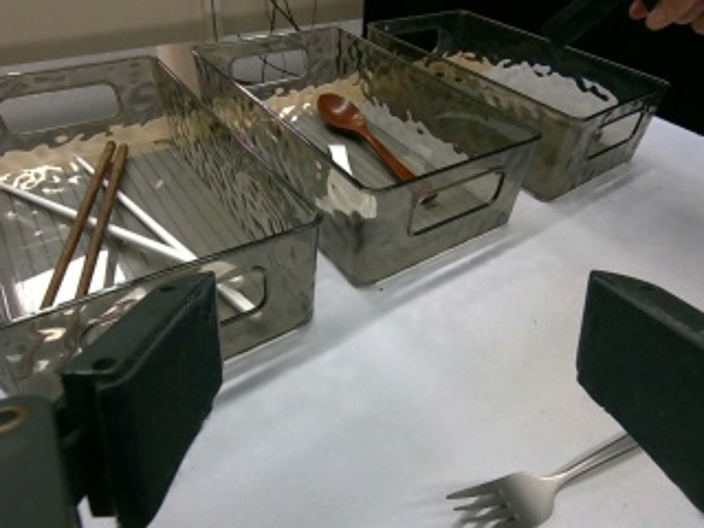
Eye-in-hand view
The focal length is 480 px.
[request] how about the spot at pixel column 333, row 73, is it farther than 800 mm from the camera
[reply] no
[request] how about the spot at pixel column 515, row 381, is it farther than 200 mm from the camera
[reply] yes
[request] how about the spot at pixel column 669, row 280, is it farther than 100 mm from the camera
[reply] yes
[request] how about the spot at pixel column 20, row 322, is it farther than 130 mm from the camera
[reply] yes
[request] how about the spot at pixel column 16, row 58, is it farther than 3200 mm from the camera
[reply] no
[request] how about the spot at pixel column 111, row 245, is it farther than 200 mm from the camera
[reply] yes
